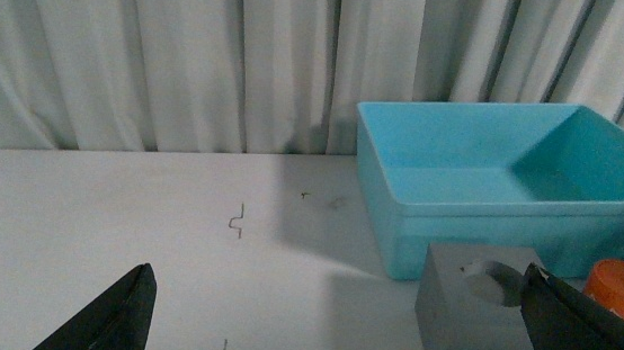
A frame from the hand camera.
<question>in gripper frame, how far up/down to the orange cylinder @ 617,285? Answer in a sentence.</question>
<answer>The up/down offset of the orange cylinder @ 617,285 from the tool axis, in the gripper's own frame, is 18.0 centimetres down.</answer>
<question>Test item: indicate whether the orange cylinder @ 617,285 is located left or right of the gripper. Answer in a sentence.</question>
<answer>Relative to the gripper, the orange cylinder @ 617,285 is on the right.</answer>
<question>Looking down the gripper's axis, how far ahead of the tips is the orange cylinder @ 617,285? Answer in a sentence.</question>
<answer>The axial distance from the jaws to the orange cylinder @ 617,285 is 18.0 centimetres.</answer>
